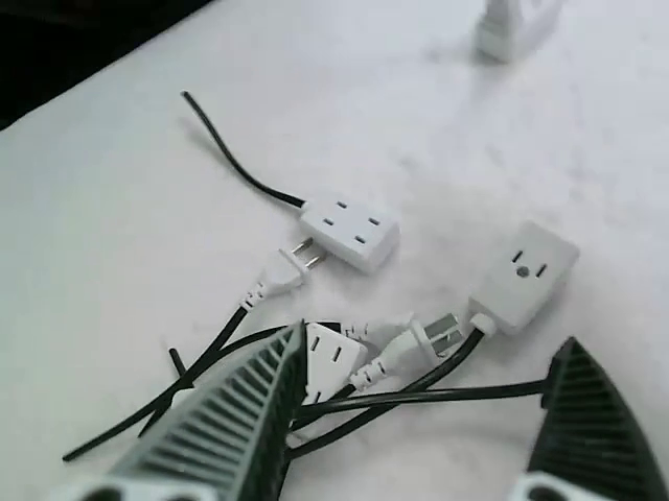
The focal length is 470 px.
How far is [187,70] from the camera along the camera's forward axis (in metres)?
0.36

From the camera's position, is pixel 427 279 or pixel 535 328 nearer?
pixel 535 328

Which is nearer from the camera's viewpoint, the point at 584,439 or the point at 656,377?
the point at 584,439

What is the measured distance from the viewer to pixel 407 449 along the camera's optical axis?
21.3 cm

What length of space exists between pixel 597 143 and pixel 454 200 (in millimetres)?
79

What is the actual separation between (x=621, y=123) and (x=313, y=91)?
0.18 metres

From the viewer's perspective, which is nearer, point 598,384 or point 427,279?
point 598,384

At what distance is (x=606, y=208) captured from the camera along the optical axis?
9.21 inches

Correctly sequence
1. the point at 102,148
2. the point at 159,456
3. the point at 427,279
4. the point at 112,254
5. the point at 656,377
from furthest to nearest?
1. the point at 102,148
2. the point at 112,254
3. the point at 427,279
4. the point at 656,377
5. the point at 159,456

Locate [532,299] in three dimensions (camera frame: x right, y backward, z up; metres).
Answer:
(0.086, -0.206, -0.021)

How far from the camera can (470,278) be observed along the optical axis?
0.24m

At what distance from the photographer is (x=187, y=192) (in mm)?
309

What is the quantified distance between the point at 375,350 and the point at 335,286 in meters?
0.04

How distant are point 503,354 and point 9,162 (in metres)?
0.38

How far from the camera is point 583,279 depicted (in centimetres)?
22.3

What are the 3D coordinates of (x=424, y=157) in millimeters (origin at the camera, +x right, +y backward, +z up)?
(52, -274, 55)

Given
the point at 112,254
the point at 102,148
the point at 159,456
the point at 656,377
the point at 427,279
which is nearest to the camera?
the point at 159,456

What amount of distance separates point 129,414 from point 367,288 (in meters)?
0.14

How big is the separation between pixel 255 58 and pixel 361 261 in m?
0.19

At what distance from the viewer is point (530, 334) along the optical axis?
22.0cm

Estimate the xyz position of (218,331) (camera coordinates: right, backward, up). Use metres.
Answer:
(-0.064, -0.261, -0.044)

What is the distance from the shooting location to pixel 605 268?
223 millimetres

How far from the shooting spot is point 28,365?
28.6 cm
